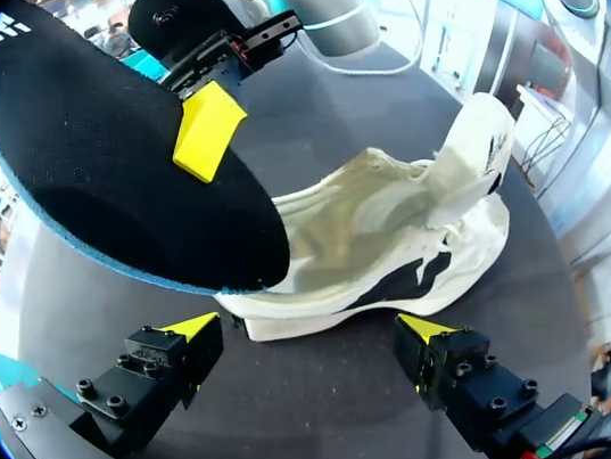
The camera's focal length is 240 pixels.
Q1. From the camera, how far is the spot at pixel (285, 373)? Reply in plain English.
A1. The spot at pixel (285, 373) sits 0.177m from the camera.

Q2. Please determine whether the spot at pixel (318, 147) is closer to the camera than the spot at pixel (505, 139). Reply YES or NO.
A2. NO

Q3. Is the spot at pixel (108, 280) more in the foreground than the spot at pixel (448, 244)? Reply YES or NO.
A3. NO

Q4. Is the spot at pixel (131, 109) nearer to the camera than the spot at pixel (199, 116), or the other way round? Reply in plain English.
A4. Comparing how far the spot at pixel (199, 116) and the spot at pixel (131, 109) are from the camera, the nearer is the spot at pixel (131, 109).

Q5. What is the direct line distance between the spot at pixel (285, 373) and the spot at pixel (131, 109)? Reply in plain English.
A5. From the spot at pixel (285, 373) to the spot at pixel (131, 109) it is 0.205m.

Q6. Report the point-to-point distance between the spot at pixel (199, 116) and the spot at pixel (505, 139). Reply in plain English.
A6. The spot at pixel (199, 116) and the spot at pixel (505, 139) sit about 0.133m from each other.

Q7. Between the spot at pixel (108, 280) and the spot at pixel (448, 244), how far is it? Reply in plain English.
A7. From the spot at pixel (448, 244) to the spot at pixel (108, 280) it is 0.362m.

